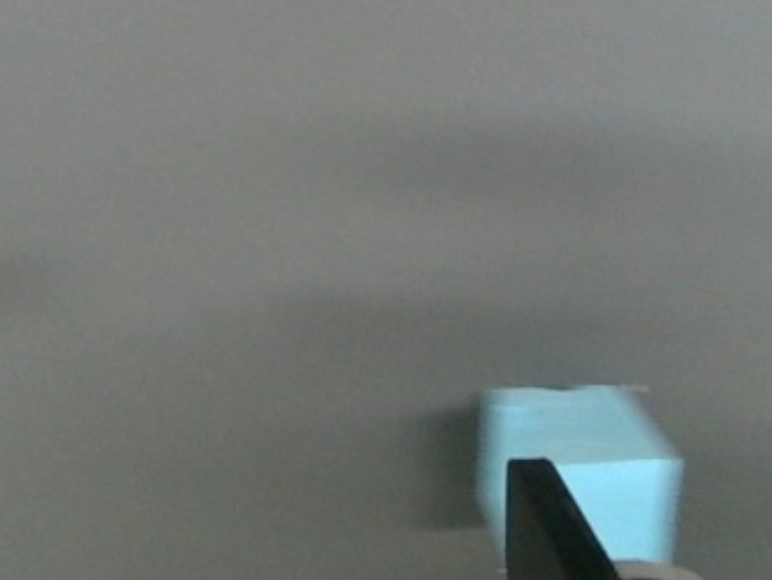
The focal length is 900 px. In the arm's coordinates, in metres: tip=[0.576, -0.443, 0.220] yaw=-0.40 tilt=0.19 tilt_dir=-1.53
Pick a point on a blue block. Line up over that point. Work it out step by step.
Blue block: at (576, 455)
Spot straight below the gripper: (235, 197)
Gap right in the picture ≈ 0.140 m
Gap up in the picture ≈ -0.112 m
Picture right, in the arm's axes = (cos(yaw), sin(yaw)) = (cos(-0.40), sin(-0.40)) = (0.921, -0.389)
Picture up, in the arm's axes = (-sin(yaw), cos(yaw)) = (0.389, 0.921)
Move = gap right * picture right + gap up * picture up = 0.140 * (0.921, -0.389) + (-0.112) * (0.389, 0.921) = (0.085, -0.158) m
Target = tip + move = (0.576, -0.443) + (0.085, -0.158) = (0.661, -0.601) m
Length of the move = sqrt(0.085^2 + (-0.158)^2) = 0.179 m
Lined up already (within 0.02 m)? 0.179 >= 0.02, so no
